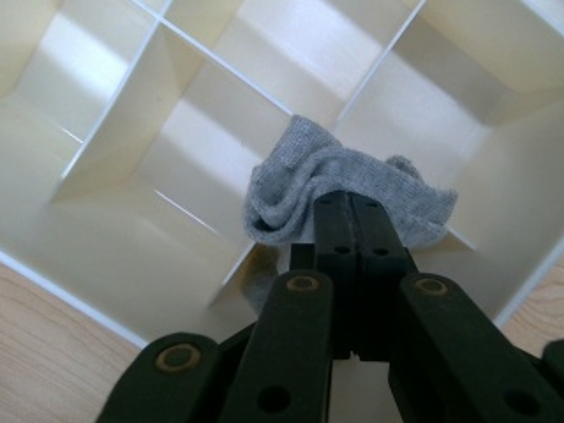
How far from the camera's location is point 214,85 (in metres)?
0.157

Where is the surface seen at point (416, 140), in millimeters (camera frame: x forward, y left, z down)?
(156, -56, -30)

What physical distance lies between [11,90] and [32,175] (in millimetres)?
58

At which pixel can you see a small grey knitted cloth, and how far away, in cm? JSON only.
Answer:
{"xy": [337, 184], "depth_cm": 10.1}

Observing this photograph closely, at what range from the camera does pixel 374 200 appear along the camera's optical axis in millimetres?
100

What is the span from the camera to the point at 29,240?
0.101 meters

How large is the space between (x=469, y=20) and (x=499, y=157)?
0.050 metres

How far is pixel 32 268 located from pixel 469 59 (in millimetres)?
163

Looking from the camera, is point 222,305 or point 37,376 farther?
point 37,376

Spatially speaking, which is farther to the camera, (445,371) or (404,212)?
(404,212)

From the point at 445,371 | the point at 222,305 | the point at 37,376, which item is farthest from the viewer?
the point at 37,376

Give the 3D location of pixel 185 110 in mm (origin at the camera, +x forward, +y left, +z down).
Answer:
(160, 39, -42)

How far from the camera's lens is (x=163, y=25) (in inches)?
4.41

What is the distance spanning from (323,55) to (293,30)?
15 millimetres

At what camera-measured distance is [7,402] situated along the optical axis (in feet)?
0.631

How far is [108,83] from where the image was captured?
16.0cm

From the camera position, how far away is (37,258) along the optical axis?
0.320 ft

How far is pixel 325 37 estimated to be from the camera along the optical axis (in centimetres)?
15.1
